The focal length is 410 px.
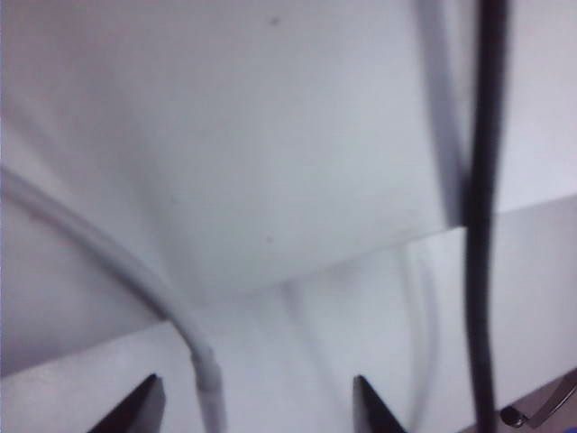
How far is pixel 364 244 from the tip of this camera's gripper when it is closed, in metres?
0.041

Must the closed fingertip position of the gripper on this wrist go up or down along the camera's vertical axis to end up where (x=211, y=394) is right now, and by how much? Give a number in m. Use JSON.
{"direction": "down", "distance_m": 0.029}

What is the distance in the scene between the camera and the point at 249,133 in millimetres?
79

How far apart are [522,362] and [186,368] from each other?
177 mm

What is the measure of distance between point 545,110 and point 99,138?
0.345ft

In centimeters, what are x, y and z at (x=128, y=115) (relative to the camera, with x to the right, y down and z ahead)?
(-2.9, -1.8, 7.1)

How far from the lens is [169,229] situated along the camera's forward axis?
0.256 ft

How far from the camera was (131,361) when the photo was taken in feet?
0.462

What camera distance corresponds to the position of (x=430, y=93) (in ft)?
0.301

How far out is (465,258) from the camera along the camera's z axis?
0.105 m

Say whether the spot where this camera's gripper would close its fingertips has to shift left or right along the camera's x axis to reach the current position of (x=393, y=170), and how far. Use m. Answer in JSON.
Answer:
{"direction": "right", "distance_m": 0.031}

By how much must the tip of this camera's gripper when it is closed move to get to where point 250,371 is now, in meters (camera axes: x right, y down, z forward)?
(-0.009, 0.021, 0.064)

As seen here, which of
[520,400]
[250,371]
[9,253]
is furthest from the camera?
[520,400]

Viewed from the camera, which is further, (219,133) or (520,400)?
(520,400)

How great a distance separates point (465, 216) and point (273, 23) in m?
0.064

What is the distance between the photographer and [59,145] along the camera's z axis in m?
0.068

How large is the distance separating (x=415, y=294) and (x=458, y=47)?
115 mm

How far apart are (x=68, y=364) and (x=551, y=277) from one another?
0.220 metres

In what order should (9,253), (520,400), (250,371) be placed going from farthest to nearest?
(520,400) > (250,371) > (9,253)

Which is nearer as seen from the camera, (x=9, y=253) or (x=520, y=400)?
(x=9, y=253)

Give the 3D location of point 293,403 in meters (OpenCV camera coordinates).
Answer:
(-0.001, 0.077, 0.170)

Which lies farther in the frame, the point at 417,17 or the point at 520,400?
the point at 520,400

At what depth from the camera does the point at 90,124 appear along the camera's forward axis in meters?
0.069

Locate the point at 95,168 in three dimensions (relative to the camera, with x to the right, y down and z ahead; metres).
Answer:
(-0.035, -0.009, 0.071)

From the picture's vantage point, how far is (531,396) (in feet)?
0.770

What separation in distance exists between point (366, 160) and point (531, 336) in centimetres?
18.3

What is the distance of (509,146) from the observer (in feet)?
0.343
